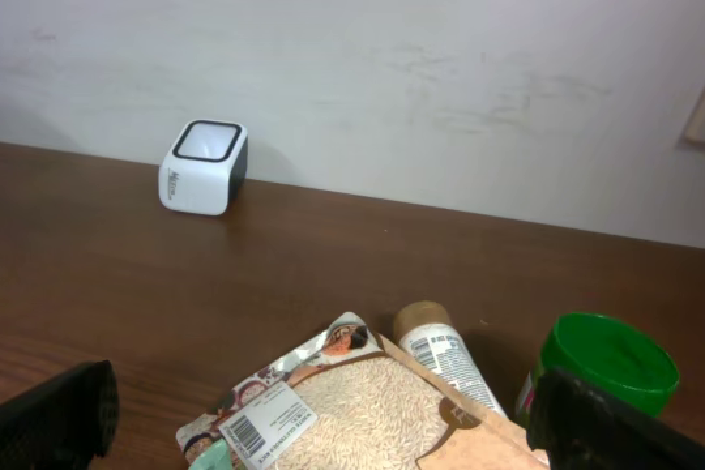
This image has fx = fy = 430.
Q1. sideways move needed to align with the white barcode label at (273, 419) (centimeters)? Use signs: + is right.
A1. -2.8

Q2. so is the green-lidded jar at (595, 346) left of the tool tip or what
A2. No

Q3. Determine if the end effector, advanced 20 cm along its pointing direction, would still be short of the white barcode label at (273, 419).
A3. No

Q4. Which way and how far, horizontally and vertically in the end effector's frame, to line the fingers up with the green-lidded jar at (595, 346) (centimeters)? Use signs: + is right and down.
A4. 16.6, 9.4

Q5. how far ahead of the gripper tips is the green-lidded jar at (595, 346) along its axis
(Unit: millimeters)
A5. 130

